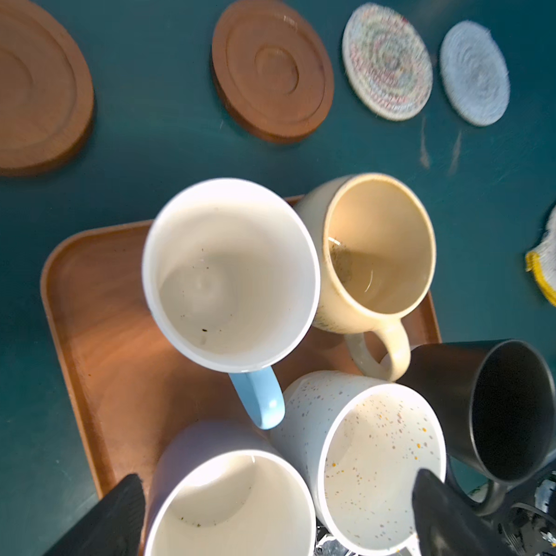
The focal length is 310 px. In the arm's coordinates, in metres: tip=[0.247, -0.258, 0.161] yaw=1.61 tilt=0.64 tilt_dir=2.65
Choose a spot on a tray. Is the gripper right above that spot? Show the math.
Tray: pixel (139, 390)
Going straight down, the gripper lands at: (202, 391)
Offset right in the picture ≈ -0.043 m
Offset up in the picture ≈ 0.004 m
Picture right, in the arm's axes = (cos(yaw), sin(yaw)) = (cos(1.61), sin(1.61)) = (-0.039, 0.999)
Picture up, in the arm's axes = (-sin(yaw), cos(yaw)) = (-0.999, -0.039)
Move = offset right × picture right + offset up × picture up = -0.043 × (-0.039, 0.999) + 0.004 × (-0.999, -0.039) = (-0.002, -0.043) m
Target = tip + move = (0.247, -0.258) + (-0.002, -0.043) = (0.245, -0.301) m
Distance to move = √((-0.002)² + (-0.043)²) = 0.043 m
Lined up (within 0.02 m)? 0.043 ≥ 0.02, so no
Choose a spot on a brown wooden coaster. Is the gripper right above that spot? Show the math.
Brown wooden coaster: pixel (271, 64)
Going straight down, the gripper lands at: (202, 391)
Offset right in the picture ≈ 0.051 m
Offset up in the picture ≈ 0.248 m
Picture right, in the arm's axes = (cos(yaw), sin(yaw)) = (cos(1.61), sin(1.61)) = (-0.039, 0.999)
Picture up, in the arm's axes = (-sin(yaw), cos(yaw)) = (-0.999, -0.039)
Move = offset right × picture right + offset up × picture up = 0.051 × (-0.039, 0.999) + 0.248 × (-0.999, -0.039) = (-0.250, 0.041) m
Target = tip + move = (0.247, -0.258) + (-0.250, 0.041) = (-0.003, -0.217) m
Distance to move = √((-0.250)² + 0.041²) = 0.253 m
Lined up (within 0.02 m)? 0.253 ≥ 0.02, so no
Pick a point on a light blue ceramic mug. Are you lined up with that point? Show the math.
Light blue ceramic mug: pixel (231, 267)
Going straight down, the gripper lands at: (202, 391)
Offset right in the picture ≈ 0.017 m
Offset up in the picture ≈ 0.084 m
Picture right, in the arm's axes = (cos(yaw), sin(yaw)) = (cos(1.61), sin(1.61)) = (-0.039, 0.999)
Picture up, in the arm's axes = (-sin(yaw), cos(yaw)) = (-0.999, -0.039)
Move = offset right × picture right + offset up × picture up = 0.017 × (-0.039, 0.999) + 0.084 × (-0.999, -0.039) = (-0.085, 0.014) m
Target = tip + move = (0.247, -0.258) + (-0.085, 0.014) = (0.162, -0.244) m
Distance to move = √((-0.085)² + 0.014²) = 0.086 m
Lined up (within 0.02 m)? 0.086 ≥ 0.02, so no
